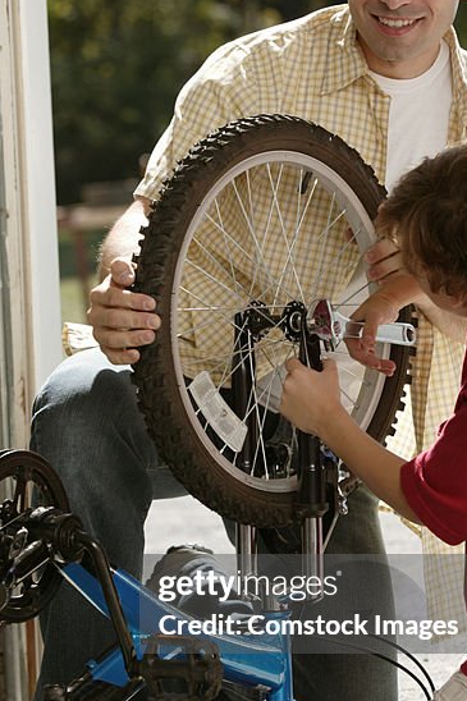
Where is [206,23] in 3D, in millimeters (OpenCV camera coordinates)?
(-325, -3951, 41011)

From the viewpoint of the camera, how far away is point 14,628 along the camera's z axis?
6459 millimetres

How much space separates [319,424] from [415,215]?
0.36m

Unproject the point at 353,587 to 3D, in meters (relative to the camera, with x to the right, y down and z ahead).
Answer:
(0.22, 0.43, 6.09)

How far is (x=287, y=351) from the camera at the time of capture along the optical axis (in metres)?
5.58

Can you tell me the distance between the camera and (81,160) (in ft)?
121

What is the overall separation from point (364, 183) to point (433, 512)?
743 millimetres

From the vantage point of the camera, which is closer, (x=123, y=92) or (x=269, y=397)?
(x=269, y=397)

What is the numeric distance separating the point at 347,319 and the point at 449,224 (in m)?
0.49

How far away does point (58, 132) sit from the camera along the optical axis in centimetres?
3781

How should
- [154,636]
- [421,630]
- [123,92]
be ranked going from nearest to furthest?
1. [154,636]
2. [421,630]
3. [123,92]

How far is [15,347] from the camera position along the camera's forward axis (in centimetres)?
643

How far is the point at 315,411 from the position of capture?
16.8ft

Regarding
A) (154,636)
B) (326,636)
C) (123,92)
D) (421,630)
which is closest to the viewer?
(154,636)

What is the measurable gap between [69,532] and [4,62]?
1.78m

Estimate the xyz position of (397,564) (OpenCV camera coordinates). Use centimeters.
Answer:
(43, 57, 899)

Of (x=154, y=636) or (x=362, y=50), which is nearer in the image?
(x=154, y=636)

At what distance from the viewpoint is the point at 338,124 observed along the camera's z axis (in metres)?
5.95

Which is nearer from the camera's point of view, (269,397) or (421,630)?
(269,397)

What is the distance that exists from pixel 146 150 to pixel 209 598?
104 feet

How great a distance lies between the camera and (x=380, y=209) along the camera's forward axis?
17.1 ft

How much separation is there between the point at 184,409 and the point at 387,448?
0.64 metres

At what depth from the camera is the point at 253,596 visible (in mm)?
5364
